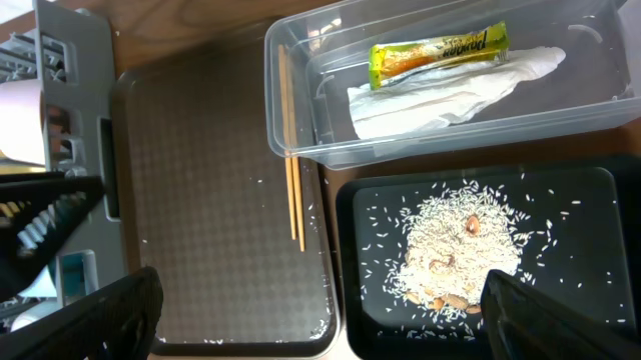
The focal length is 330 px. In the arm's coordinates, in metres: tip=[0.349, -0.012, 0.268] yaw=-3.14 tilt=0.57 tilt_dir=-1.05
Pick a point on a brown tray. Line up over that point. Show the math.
Brown tray: at (250, 290)
Where the gripper would land: (394, 225)
Error right in the picture ≈ -0.175 m
Error up in the picture ≈ -0.088 m
Picture right, in the arm's axes = (cos(yaw), sin(yaw)) = (cos(-3.14), sin(-3.14)) = (-1.000, -0.002)
Picture up, in the arm's axes = (-sin(yaw), cos(yaw)) = (0.002, -1.000)
Move = error right * picture right + error up * picture up = -0.175 * (-1.000, -0.002) + (-0.088) * (0.002, -1.000) = (0.175, 0.088) m
New position = tip + move = (0.349, -0.012) + (0.175, 0.088) = (0.524, 0.076) m
Distance to move = sqrt(0.175^2 + 0.088^2) = 0.196 m
Already lined up (within 0.02 m)? 0.196 >= 0.02, so no
